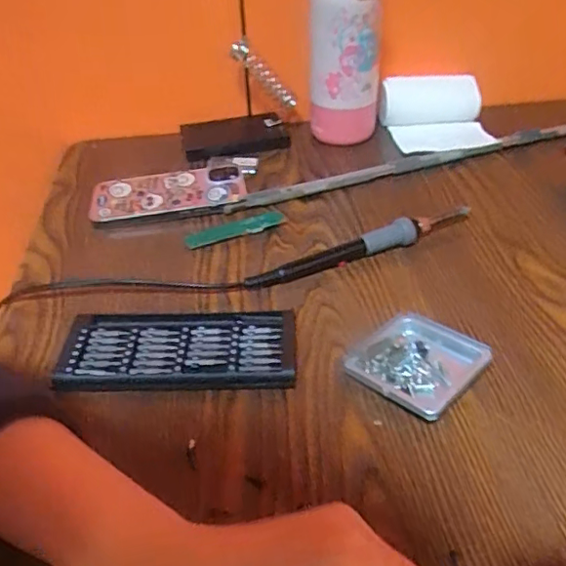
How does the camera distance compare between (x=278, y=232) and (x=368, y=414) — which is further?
(x=278, y=232)

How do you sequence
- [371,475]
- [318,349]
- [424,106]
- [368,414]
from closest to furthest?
[371,475], [368,414], [318,349], [424,106]

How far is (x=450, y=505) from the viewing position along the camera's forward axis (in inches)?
11.19

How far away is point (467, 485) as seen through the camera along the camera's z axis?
292 mm

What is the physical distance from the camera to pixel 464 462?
30.3 centimetres

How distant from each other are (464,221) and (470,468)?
0.752 ft

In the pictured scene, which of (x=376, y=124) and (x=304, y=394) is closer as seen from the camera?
(x=304, y=394)

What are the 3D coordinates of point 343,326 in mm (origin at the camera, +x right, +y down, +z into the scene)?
(42, 31, 387)

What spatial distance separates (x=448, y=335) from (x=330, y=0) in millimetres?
287

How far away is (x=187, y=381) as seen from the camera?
348 mm

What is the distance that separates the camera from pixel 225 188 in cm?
49.4

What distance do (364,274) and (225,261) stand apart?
11.1 centimetres

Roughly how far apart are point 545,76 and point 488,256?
0.45 m

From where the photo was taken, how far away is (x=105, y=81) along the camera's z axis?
0.56m

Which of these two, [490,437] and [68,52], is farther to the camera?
[68,52]

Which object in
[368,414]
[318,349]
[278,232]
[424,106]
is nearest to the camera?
[368,414]

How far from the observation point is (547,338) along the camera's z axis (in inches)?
14.39

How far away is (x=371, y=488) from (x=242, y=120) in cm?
42.0

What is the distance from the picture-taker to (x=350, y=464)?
0.999ft

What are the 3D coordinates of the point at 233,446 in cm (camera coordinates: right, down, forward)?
(-2.8, 9.4, 31.6)

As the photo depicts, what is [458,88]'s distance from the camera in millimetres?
558

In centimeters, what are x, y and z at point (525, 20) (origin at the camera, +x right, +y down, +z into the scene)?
(29.2, -31.6, 65.8)

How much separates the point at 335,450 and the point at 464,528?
3.03 inches
